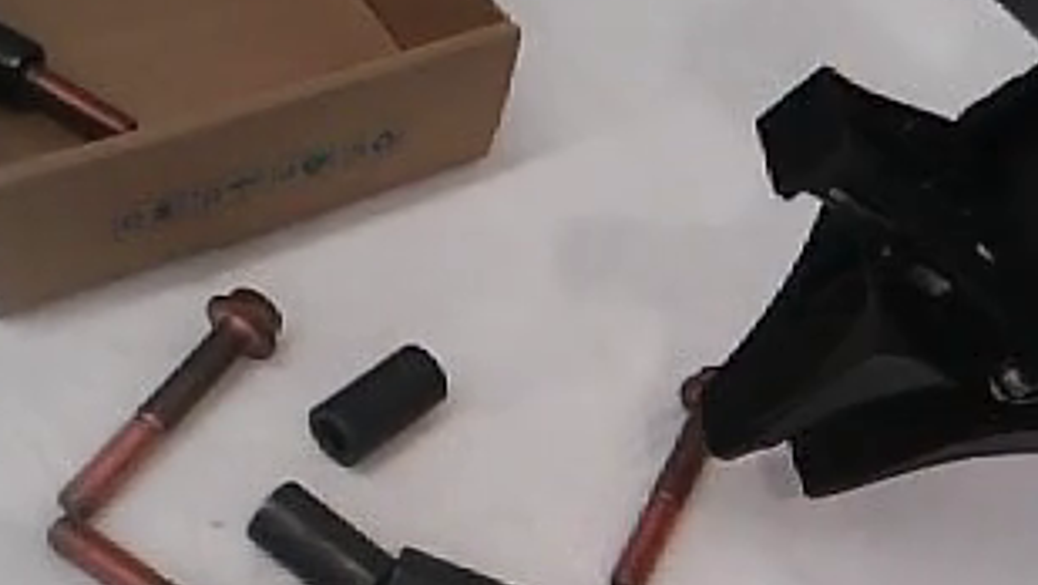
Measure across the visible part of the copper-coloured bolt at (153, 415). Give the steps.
Actual size ≈ 7.6 cm
Edge pixels: (61, 508), (267, 301)
Size in the image = sqrt((267 - 61)^2 + (508 - 301)^2) = 292 px
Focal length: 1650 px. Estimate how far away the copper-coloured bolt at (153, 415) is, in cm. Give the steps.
Depth = focal length * actual size / size in the image = 1650 * 7.6 / 292 = 42.9 cm
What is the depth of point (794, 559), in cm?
46.1
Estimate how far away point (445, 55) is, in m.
0.45
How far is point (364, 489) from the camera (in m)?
0.43
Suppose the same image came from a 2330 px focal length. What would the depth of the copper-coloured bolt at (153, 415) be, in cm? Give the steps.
Depth = focal length * actual size / size in the image = 2330 * 7.6 / 292 = 60.6 cm
